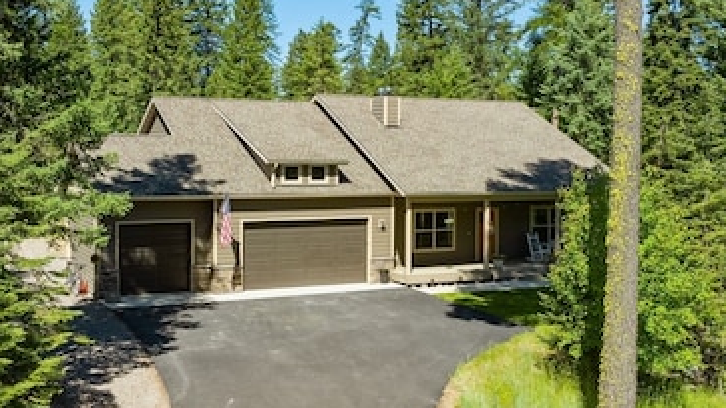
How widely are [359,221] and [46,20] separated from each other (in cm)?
1245

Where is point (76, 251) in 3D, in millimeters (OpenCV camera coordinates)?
(-7545, 1246, 18844)

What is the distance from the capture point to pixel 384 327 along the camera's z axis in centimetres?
1637

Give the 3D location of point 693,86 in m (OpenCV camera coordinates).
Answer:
(14.99, -5.33, 31.59)

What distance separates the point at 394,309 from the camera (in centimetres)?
1823

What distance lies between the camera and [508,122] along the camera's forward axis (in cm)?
2824

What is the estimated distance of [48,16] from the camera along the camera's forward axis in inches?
432

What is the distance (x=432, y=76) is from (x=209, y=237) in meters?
28.4

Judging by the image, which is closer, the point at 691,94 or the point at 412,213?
the point at 412,213

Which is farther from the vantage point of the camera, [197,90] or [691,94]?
[197,90]

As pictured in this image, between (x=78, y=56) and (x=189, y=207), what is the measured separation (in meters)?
9.08

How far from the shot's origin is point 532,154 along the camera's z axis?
85.7 ft

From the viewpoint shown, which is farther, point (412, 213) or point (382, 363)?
point (412, 213)

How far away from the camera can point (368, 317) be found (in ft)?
56.7

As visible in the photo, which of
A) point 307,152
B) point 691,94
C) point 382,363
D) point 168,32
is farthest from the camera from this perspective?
point 168,32

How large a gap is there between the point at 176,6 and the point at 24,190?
4258 cm

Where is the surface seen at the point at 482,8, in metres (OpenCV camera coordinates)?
(8.93, -14.60, 52.23)

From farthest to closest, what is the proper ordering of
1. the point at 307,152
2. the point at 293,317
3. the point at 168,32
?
the point at 168,32
the point at 307,152
the point at 293,317

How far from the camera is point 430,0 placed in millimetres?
49910

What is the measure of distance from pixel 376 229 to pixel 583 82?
59.5ft

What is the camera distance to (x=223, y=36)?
48100 millimetres

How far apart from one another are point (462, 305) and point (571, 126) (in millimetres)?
19049

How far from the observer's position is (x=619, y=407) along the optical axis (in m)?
8.65
